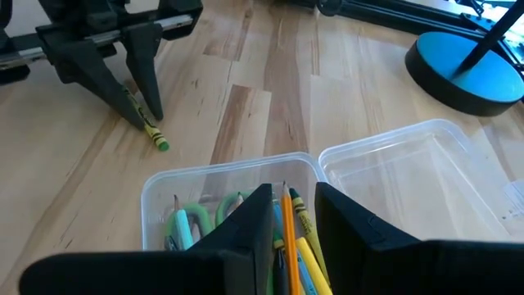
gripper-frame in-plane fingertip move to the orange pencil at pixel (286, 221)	Right by 3 millimeters, down by 56 millimeters.
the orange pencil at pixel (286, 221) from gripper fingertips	81 millimeters.
